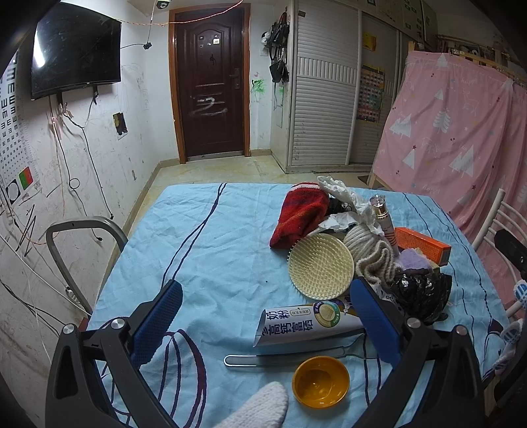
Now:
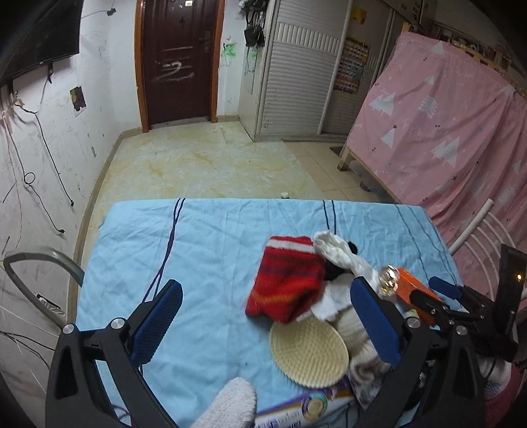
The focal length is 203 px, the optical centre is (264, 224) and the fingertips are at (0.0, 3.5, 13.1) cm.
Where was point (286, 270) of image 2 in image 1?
[300, 200]
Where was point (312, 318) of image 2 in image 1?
[320, 234]
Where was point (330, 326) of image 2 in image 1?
[336, 238]
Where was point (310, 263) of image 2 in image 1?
[317, 193]
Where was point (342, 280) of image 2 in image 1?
[344, 212]
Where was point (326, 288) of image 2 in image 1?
[331, 215]
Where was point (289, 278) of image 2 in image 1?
[302, 204]
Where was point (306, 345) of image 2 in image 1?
[318, 263]
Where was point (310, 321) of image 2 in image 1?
[319, 238]
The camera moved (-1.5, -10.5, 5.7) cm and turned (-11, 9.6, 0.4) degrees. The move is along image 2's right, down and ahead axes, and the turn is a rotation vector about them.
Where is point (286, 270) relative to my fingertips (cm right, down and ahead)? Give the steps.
Match in image 1: (300, 200)
Lens distortion: small
Corrected for the turn = (300, 200) rotated by (11, -9.6, -0.4) degrees = (266, 160)
Disparity in y = 160 - 270 = -110 px
Pixels from centre = 160 - 224 = -64 px
Depth = (focal length * move down - pixels from centre * move ahead) / disparity = (203 * (-10.5) - (-64) * 5.7) / (-110) = (-2131.5 - (-364.8)) / (-110) = -1766.7 / (-110) = 16.1 cm
Right of the camera ≈ 1.8 cm
Down from the camera ≈ 3.8 cm
From the fingertips = (right, down, depth) - fingertips = (1.8, 3.8, 16.1) - (0.0, 3.5, 13.1) = (1.8, 0.3, 3.0) cm
Between the fingers? no
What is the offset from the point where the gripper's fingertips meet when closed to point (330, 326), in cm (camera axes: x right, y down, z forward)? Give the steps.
Match in image 1: (336, 238)
Lens distortion: too large to triangulate
Depth by eye ≈ 14.0 cm
Right of the camera ≈ 5.3 cm
Down from the camera ≈ 8.1 cm
From the fingertips = (right, down, depth) - fingertips = (5.3, 8.1, 14.0) - (0.0, 3.5, 13.1) = (5.3, 4.6, 0.9) cm
Between the fingers? no
